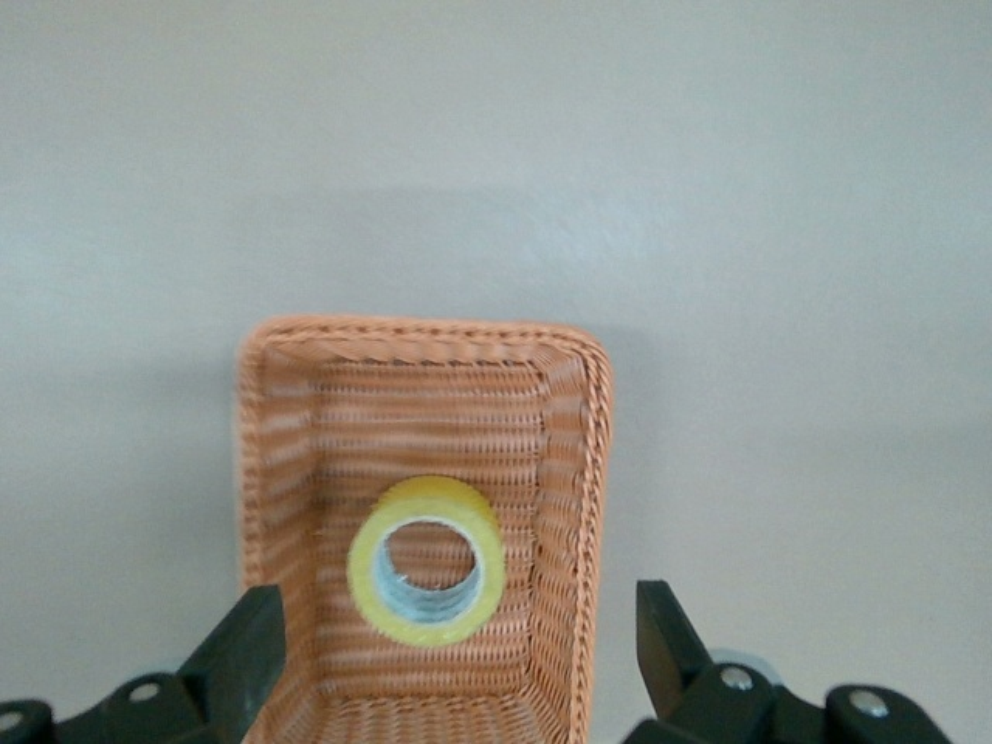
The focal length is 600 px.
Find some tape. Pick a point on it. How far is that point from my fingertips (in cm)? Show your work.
Where the fingertips would meet: at (460, 592), depth ≈ 16.4 cm
Tape: at (419, 616), depth ≈ 43.4 cm
Ahead = object depth - fingertip depth = 43.4 - 16.4 = 27.0 cm
Right of the fingertips ≈ -4.8 cm
Down from the fingertips ≈ 11.6 cm
Distance = √(ahead² + right² + down²) = √(27.0² + (-4.8)² + 11.6²) = 29.8 cm
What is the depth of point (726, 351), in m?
0.452
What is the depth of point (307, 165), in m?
0.421
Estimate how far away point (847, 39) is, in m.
0.422
